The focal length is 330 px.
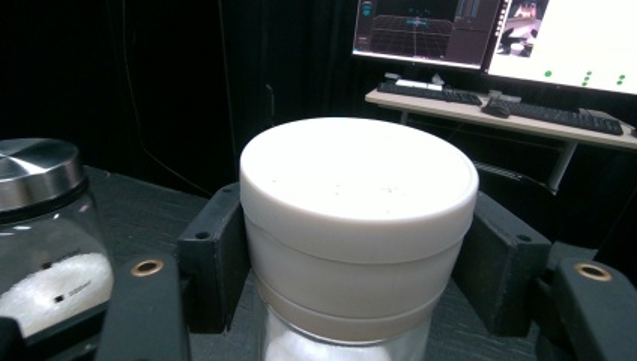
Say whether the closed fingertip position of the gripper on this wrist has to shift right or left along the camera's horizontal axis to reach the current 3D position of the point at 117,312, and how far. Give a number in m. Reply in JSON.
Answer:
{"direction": "left", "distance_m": 0.043}

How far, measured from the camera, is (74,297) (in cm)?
17.0

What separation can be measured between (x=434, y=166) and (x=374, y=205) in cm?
2.3

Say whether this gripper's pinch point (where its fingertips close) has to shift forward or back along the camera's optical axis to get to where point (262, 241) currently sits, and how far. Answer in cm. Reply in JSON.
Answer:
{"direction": "back", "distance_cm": 4.0}

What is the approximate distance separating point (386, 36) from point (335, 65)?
43.5 centimetres

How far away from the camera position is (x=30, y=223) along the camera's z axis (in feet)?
0.50

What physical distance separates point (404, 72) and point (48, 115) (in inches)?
63.99

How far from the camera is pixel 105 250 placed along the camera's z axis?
194mm

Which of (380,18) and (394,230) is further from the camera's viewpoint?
(380,18)

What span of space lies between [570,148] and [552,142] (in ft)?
0.42

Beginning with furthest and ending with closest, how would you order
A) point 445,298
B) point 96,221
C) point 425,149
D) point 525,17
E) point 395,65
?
1. point 395,65
2. point 525,17
3. point 445,298
4. point 96,221
5. point 425,149

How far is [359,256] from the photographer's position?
2.44 inches

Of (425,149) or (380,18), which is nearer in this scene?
(425,149)

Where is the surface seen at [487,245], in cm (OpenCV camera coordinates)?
(3.9, 1.5, 7.6)

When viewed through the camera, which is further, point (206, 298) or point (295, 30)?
point (295, 30)

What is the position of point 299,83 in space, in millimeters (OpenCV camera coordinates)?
(-115, -603, 2034)

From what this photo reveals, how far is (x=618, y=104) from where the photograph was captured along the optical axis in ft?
4.84

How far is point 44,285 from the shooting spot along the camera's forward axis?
0.16 meters

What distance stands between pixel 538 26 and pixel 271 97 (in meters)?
1.28

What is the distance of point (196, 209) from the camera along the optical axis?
33.4 centimetres

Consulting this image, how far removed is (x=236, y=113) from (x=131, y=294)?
5.030 ft

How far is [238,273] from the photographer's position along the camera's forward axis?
8.0 centimetres

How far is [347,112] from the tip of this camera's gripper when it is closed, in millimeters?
2117

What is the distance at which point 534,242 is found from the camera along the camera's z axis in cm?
6.8

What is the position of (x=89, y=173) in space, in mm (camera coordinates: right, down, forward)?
(-262, -8, 371)

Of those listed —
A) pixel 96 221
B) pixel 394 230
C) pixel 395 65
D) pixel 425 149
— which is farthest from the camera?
pixel 395 65

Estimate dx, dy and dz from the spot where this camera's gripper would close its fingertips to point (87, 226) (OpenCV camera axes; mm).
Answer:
(-136, 19, 66)
